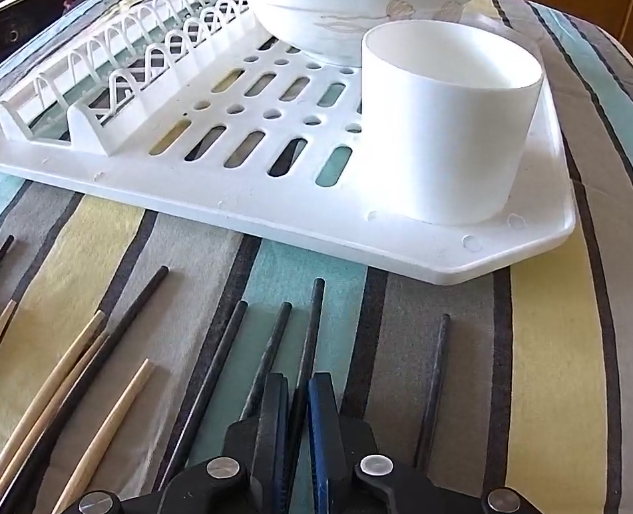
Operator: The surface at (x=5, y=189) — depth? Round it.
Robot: 8 inches
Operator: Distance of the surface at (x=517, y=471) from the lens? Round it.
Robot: 4 inches
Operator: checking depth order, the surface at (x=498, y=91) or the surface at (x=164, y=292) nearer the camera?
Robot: the surface at (x=498, y=91)
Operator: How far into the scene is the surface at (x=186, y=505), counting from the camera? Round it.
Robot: 2 inches
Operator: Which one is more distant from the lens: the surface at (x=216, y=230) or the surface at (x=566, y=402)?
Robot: the surface at (x=216, y=230)
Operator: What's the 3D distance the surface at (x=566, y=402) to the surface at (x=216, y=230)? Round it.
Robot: 6 inches
